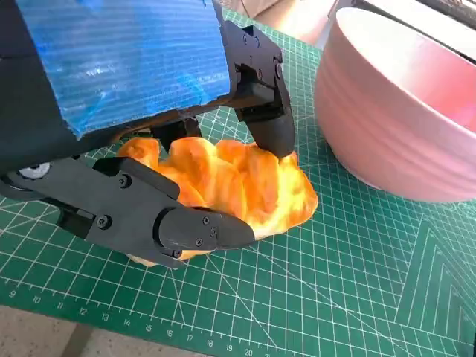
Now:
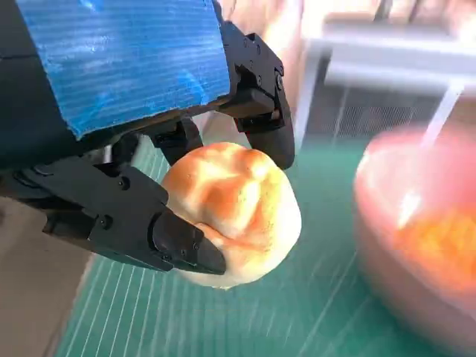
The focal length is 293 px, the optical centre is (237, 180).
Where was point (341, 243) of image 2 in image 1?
[307, 109]
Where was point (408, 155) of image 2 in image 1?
[398, 44]
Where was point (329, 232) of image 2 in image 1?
[300, 99]
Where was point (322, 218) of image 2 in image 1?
[299, 89]
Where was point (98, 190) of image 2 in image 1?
on the gripper
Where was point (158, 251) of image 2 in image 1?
on the gripper
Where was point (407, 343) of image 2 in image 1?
[330, 179]
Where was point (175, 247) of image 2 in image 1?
on the gripper
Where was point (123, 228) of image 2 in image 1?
on the gripper
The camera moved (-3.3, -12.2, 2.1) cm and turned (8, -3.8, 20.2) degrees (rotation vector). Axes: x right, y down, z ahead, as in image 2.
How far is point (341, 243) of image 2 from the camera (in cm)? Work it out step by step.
Match in image 1: (307, 109)
Lens distortion: small
Without the rotation = (307, 109) rotated by (-8, 3.8, -20.2) degrees = (304, 127)
Parallax in y = 127 - 243 = -116 px
Pixels from centre = 127 - 180 = -53 px
Depth = (focal length * move down - pixels from centre * move ahead) / parallax = (293 * (-12.2) - (-53) * 2.1) / (-116) = (-3574.6 - (-111.3)) / (-116) = -3463.3 / (-116) = 29.9 cm
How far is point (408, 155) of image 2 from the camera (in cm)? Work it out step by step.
Match in image 1: (398, 44)
Lens distortion: small
Without the rotation = (398, 44) rotated by (-8, 3.8, -20.2) degrees = (363, 39)
Parallax in y = 39 - 155 = -116 px
Pixels from centre = 39 - 180 = -141 px
Depth = (focal length * move down - pixels from centre * move ahead) / parallax = (293 * (-12.2) - (-141) * 2.1) / (-116) = (-3574.6 - (-296.1)) / (-116) = -3278.5 / (-116) = 28.3 cm
